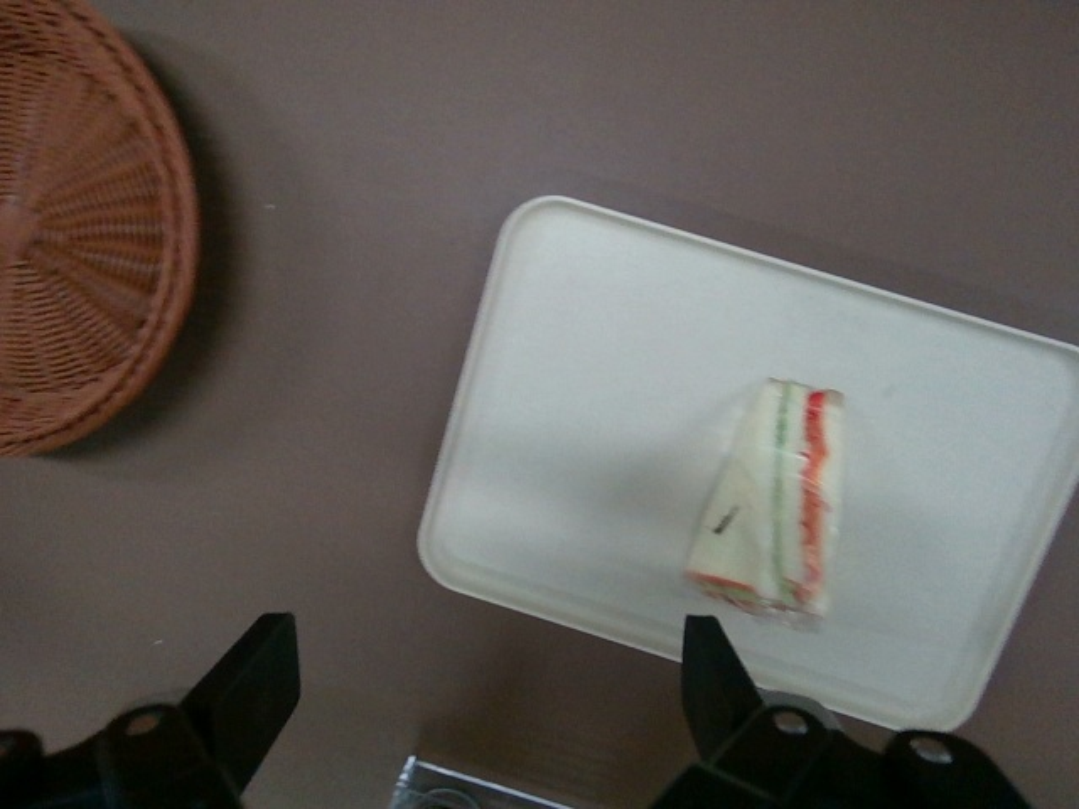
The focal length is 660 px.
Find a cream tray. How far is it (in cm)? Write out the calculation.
Location: (590, 423)
Edge pixels: (459, 383), (1044, 556)
Apparent size = sqrt((1044 - 459)^2 + (556 - 383)^2) = 610 px
Real size ≈ 38.4 cm
Depth = focal length * real size / apparent size = 660 * 38.4 / 610 = 41.5 cm
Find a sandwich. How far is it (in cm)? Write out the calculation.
Location: (779, 496)
Edge pixels: (753, 612), (784, 382)
Apparent size = sqrt((784 - 753)^2 + (612 - 382)^2) = 232 px
Real size ≈ 15.0 cm
Depth = focal length * real size / apparent size = 660 * 15.0 / 232 = 42.7 cm
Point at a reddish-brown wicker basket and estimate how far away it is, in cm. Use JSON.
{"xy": [76, 236], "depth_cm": 42.5}
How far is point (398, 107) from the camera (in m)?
0.406
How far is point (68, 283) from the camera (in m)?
0.430
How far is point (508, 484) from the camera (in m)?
0.433
